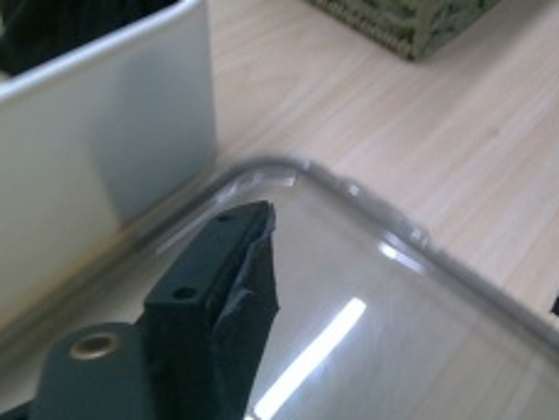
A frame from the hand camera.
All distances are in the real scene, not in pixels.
The distance from point 296,184 to point 447,362 is 8.7 cm.
The distance from point 535,32 to point 294,242 is 18.6 cm.
The distance from point 533,225 to point 206,211 is 12.6 cm.
